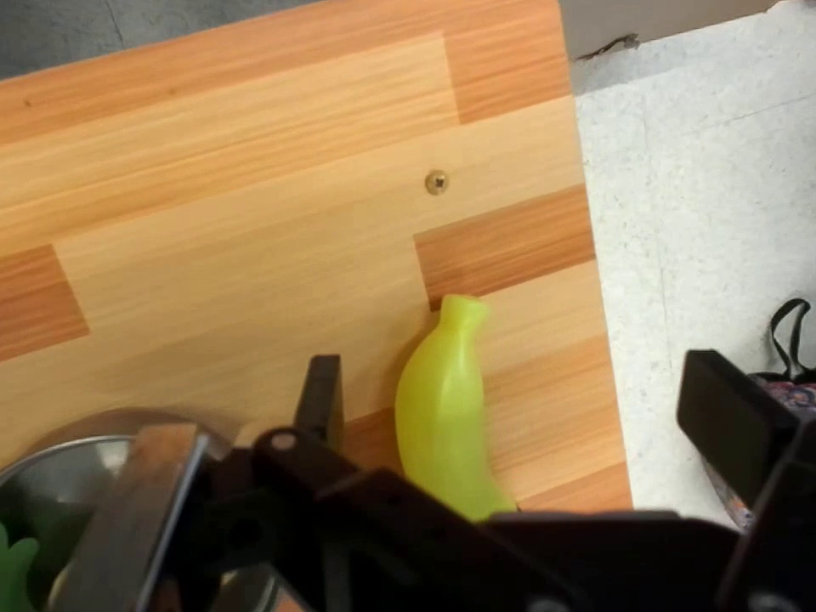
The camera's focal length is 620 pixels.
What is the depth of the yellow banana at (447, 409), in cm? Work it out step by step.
Actual size ~ 3.4 cm
Edges: (395, 417), (485, 404)
Apparent size = sqrt((485 - 395)**2 + (417 - 404)**2) = 91 px
Depth = focal length * actual size / apparent size = 620 * 3.4 / 91 = 23.2 cm
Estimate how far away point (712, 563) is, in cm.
8.4
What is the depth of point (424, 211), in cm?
21.6
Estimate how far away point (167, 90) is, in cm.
18.8
